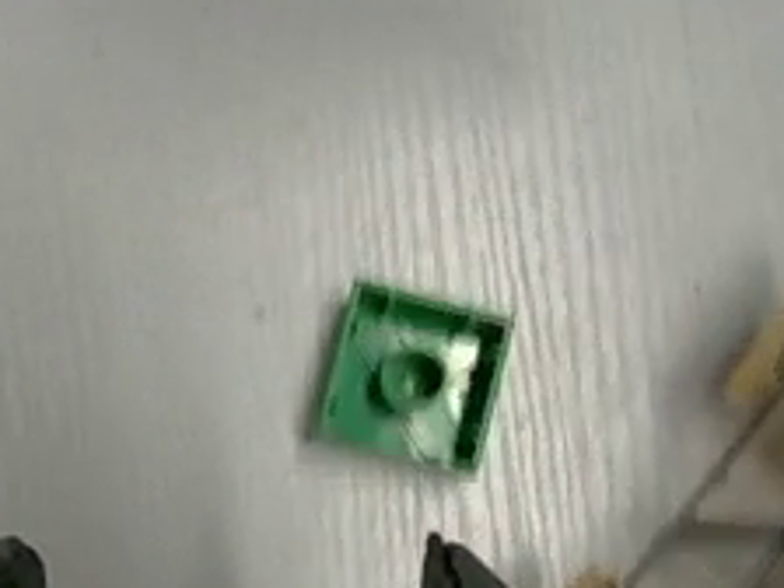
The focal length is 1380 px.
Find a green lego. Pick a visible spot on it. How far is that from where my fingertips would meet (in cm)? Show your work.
Where the fingertips would meet: pixel (230, 572), depth: about 14.9 cm
Green lego: pixel (414, 372), depth: about 27.0 cm
Forward = object depth - fingertip depth = 27.0 - 14.9 = 12.1 cm
Right of the fingertips: about 3.1 cm
Down from the fingertips: about -2.6 cm
Total distance = sqrt(forward^2 + right^2 + down^2) = sqrt(12.1^2 + 3.1^2 + (-2.6)^2) = 12.8 cm
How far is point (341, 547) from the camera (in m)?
0.282
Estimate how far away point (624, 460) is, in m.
0.284
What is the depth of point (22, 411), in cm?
28.3
